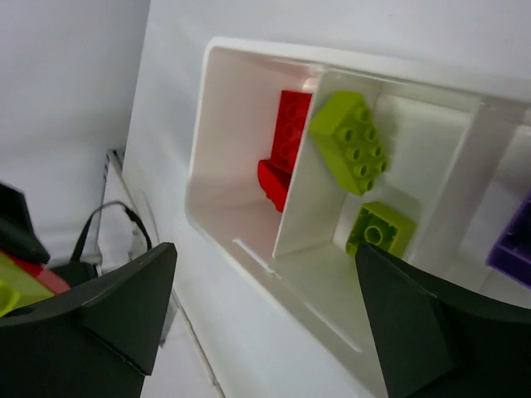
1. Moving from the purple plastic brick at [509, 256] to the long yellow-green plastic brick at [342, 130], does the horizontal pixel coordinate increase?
No.
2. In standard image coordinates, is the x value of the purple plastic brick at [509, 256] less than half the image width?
No.
